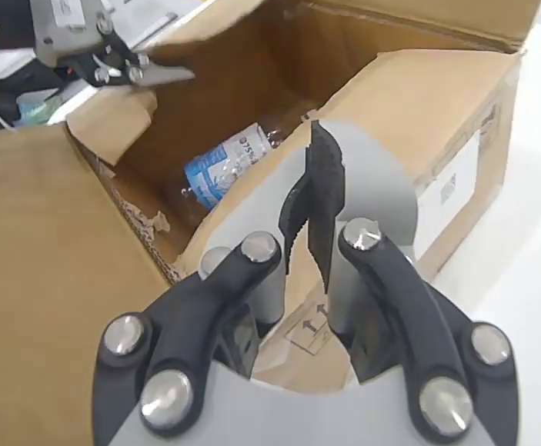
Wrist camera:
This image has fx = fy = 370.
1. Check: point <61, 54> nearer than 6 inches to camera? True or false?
False
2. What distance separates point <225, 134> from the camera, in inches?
~16.8 inches
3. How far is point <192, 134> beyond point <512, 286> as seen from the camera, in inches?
~4.7 inches
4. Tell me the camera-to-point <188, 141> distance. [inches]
~15.9 inches
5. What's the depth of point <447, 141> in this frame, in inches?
~7.4 inches
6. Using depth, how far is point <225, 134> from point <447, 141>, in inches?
~11.4 inches
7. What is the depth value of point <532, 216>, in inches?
~11.6 inches
